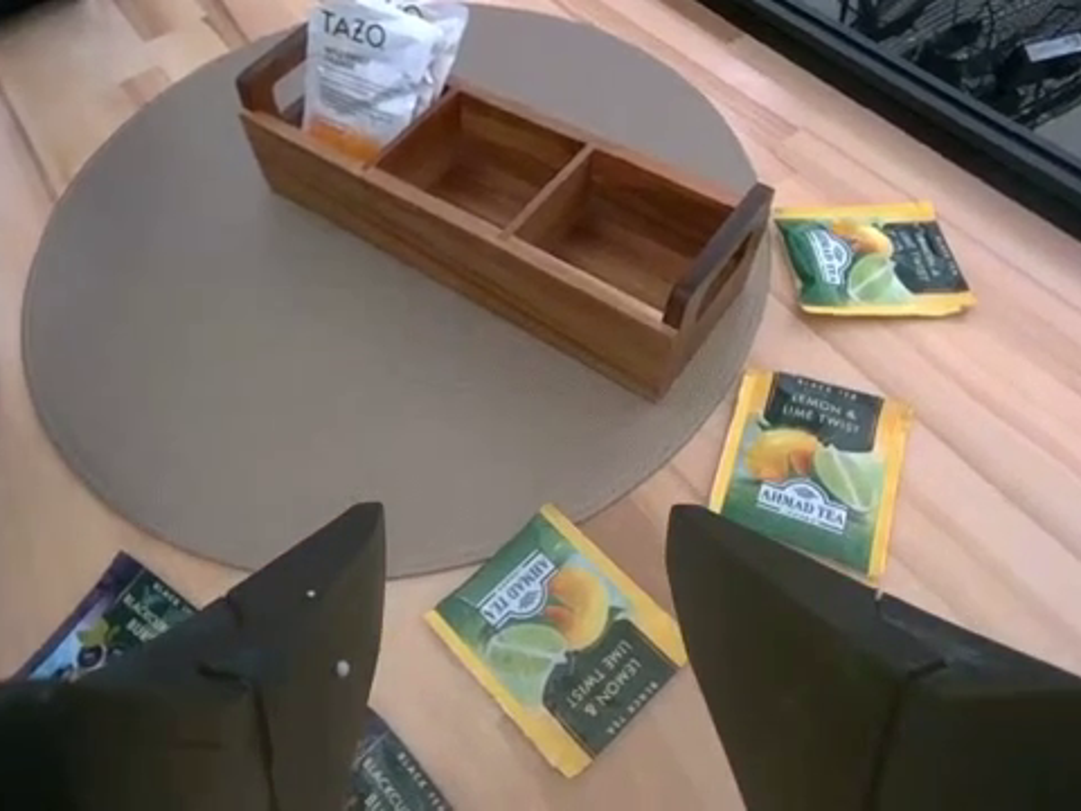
Quick one: is the green-yellow packet under 5.8 cm wide? Return JSON.
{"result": false}
How far into the scene is the green-yellow packet, counting from the camera (centimetres)? Return JSON.
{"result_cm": 26.5}
